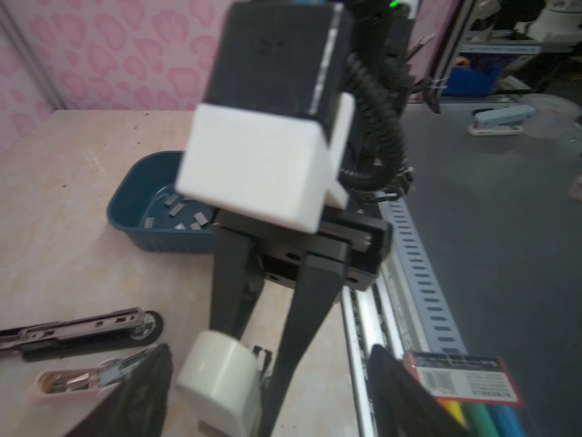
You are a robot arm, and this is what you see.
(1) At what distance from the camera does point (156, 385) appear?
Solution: That's 7.8 cm.
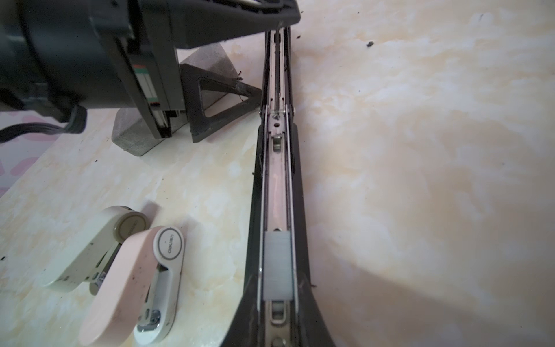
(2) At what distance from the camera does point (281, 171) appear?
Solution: That's 11.1 cm.
